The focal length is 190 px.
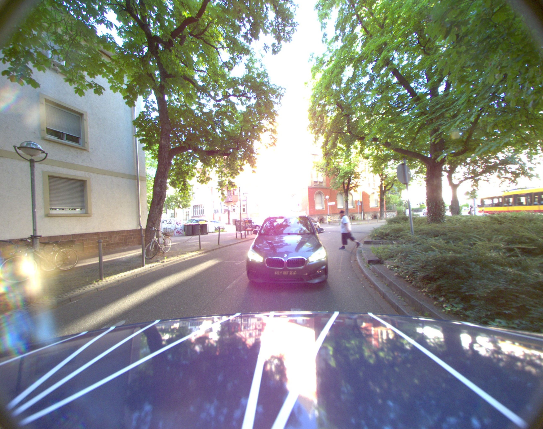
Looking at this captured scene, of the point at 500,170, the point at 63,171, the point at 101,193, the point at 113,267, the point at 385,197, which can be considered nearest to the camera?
the point at 113,267

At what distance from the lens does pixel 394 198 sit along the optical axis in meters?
39.1

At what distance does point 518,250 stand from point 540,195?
3279cm

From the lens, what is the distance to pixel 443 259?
116 inches

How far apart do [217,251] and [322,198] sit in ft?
71.1

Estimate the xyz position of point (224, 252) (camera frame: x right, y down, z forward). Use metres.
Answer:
(-2.33, 1.75, 9.29)

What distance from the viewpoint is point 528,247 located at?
2.78m

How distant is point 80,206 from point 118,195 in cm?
166

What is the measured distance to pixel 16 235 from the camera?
21.9 feet

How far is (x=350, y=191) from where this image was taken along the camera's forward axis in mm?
26446

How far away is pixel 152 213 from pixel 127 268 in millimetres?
2240

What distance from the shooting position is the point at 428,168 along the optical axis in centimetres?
1009

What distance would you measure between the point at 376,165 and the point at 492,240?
10.8 m

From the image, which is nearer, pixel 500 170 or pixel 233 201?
pixel 500 170

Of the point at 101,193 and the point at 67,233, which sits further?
the point at 101,193

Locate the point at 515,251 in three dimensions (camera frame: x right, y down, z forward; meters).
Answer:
(3.76, 0.54, 2.95)

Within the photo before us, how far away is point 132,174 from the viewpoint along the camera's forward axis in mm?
10650

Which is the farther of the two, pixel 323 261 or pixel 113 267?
pixel 113 267

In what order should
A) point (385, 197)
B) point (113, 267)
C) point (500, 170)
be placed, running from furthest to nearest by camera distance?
point (385, 197) → point (500, 170) → point (113, 267)

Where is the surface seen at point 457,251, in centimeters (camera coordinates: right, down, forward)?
(354, 67, 366)

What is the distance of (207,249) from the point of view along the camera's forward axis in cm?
973

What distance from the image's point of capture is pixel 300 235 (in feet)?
17.6

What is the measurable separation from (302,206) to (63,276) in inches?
950
